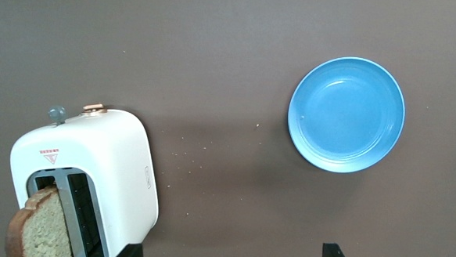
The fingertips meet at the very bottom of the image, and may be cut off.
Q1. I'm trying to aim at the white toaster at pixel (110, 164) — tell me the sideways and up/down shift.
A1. Left 17.6 centimetres / up 0.4 centimetres.

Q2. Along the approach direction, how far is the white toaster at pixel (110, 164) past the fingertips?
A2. 23.1 centimetres.

